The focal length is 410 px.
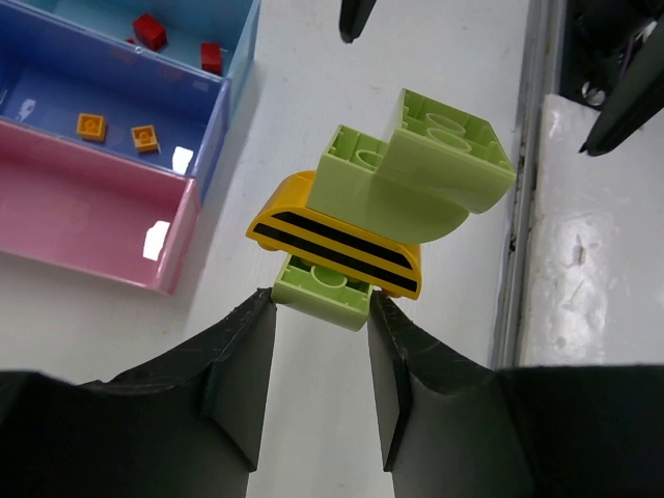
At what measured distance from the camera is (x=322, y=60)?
0.380 m

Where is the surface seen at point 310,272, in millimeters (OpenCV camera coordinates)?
(-8, 6, 137)

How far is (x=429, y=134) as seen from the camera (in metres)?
0.108

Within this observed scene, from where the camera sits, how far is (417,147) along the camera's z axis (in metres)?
0.098

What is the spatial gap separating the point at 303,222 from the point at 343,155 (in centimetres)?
2.6

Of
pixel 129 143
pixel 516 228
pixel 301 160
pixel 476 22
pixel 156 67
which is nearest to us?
pixel 156 67

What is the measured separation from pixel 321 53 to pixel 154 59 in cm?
16.7

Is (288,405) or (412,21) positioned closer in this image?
(288,405)

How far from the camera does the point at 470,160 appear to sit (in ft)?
0.317

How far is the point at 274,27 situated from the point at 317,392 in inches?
12.88

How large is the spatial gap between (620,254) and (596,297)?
6.2 centimetres

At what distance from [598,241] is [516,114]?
0.527 feet

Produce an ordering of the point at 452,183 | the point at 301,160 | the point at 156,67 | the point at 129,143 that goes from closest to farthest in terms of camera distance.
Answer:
the point at 452,183, the point at 156,67, the point at 129,143, the point at 301,160

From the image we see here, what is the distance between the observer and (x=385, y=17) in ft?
1.337

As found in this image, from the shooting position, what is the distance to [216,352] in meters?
0.089

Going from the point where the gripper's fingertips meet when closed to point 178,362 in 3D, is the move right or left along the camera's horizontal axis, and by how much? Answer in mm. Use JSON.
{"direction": "left", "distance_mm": 26}

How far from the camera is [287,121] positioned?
36.0cm

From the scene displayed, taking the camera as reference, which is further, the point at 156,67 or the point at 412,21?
the point at 412,21

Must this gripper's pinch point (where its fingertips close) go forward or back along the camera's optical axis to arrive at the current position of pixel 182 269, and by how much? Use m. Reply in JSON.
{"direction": "forward", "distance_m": 0.167}

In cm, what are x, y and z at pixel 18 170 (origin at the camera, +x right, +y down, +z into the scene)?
(-23.3, -6.2, 29.5)

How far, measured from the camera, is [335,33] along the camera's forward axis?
389 millimetres

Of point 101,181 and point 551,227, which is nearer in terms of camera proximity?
point 101,181

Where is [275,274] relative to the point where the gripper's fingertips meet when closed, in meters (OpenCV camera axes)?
(-0.043, 0.000, 0.185)

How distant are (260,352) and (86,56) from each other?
10.96 inches

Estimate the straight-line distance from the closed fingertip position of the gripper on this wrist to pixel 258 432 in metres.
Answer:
0.050

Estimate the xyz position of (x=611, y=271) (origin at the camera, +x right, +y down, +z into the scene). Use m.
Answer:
(0.293, 0.017, 0.426)

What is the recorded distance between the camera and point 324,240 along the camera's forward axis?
0.132 m
